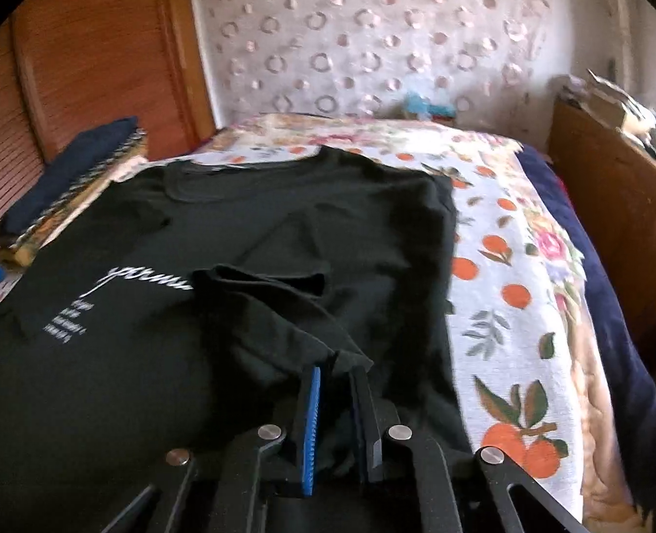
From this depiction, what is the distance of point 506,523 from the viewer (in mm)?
34

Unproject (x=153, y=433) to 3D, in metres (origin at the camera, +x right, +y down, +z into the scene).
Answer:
(-0.072, 0.066, 0.093)

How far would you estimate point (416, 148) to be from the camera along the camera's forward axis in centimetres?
94.7

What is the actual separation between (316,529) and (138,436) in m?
0.080

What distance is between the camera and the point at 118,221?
0.230 metres

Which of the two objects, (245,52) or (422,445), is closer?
(422,445)

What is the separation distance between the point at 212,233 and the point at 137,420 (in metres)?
0.135

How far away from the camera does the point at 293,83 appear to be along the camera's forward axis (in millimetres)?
1766

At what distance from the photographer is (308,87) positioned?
177.0cm

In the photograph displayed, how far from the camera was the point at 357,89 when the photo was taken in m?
1.713

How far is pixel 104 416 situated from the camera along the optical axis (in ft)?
0.311

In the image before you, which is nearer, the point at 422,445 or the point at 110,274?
the point at 422,445

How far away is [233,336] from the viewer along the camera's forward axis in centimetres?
12.1

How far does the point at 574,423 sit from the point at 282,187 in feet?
0.794

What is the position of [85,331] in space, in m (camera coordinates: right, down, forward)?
(-0.147, 0.034, 0.134)

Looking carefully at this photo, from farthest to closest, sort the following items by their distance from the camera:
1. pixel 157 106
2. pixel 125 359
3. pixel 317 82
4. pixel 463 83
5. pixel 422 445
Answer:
pixel 317 82 → pixel 463 83 → pixel 157 106 → pixel 125 359 → pixel 422 445

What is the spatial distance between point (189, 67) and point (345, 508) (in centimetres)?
231.9

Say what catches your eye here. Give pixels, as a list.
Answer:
- flowered bed (505,269)
